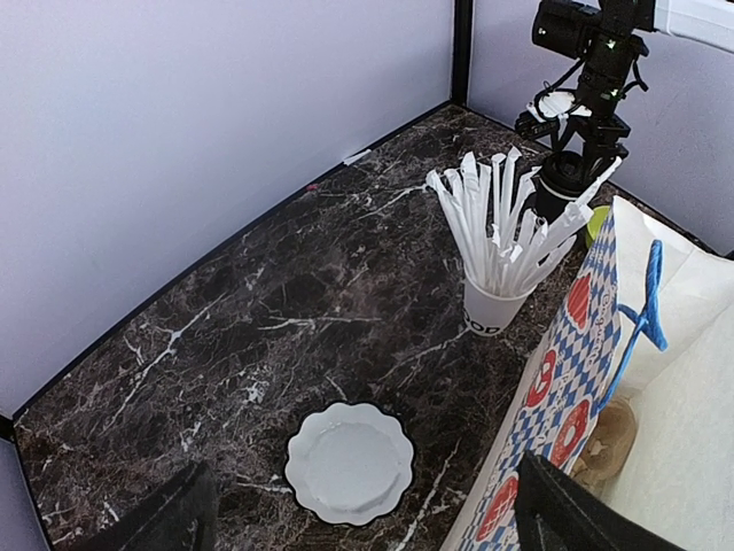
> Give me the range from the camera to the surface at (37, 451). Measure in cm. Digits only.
42.9
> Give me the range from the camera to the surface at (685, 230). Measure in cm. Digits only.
56.9
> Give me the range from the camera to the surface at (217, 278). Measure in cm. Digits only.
59.4
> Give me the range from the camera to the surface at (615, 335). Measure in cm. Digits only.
17.6
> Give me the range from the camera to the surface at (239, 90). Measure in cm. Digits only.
51.1
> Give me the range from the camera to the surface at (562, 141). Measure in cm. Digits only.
49.9
